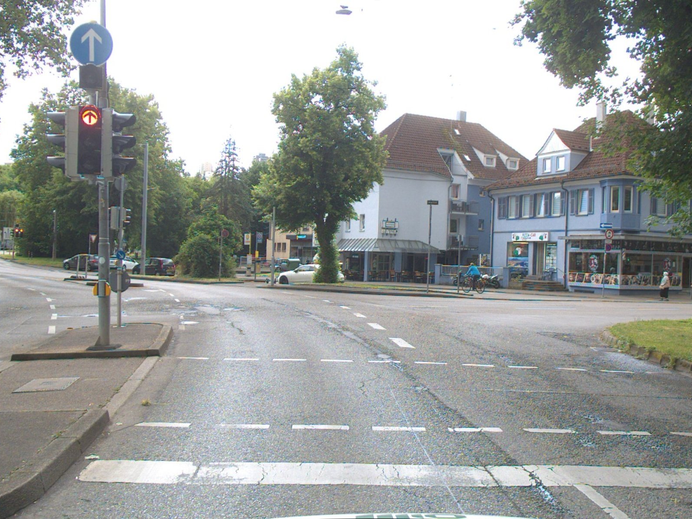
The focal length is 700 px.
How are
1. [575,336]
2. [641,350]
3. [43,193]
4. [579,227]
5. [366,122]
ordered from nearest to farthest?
[641,350] < [575,336] < [366,122] < [579,227] < [43,193]

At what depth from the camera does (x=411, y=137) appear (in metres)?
61.1

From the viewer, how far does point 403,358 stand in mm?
10721

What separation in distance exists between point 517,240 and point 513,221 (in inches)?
63.2

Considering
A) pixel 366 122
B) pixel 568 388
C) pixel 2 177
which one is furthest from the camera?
pixel 2 177

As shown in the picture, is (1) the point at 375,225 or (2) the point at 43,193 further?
(2) the point at 43,193

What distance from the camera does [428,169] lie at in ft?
190

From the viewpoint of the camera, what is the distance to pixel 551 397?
792cm

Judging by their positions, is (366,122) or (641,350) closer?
(641,350)

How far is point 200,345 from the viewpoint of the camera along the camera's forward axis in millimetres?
11792

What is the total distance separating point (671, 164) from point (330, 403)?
10.1 metres

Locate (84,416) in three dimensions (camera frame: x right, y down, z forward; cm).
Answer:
(-222, 127, 603)

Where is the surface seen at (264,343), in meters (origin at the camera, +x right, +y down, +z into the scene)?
(-1.42, 1.40, 12.30)

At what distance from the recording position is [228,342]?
12262 millimetres

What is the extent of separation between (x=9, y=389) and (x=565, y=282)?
43.5 metres

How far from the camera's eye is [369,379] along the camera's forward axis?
871cm

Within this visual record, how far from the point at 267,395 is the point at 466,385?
8.20 feet

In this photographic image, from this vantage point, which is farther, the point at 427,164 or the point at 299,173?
the point at 427,164

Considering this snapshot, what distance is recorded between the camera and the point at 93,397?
23.9 ft

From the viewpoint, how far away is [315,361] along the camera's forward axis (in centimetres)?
1015

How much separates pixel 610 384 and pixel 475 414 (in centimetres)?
297

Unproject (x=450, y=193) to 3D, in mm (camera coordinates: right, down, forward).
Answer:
(8808, -5232, 58322)

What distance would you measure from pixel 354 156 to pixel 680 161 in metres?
20.7
